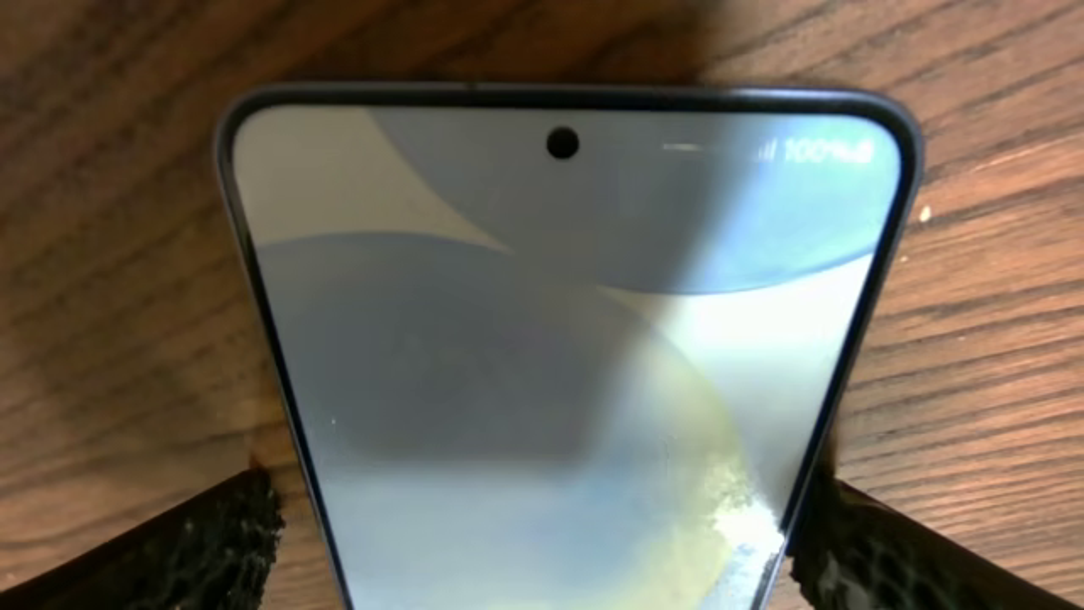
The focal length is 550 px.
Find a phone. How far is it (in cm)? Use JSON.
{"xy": [566, 268], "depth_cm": 7.0}
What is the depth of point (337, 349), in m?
0.077
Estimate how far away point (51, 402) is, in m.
0.088
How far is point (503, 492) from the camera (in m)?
0.089
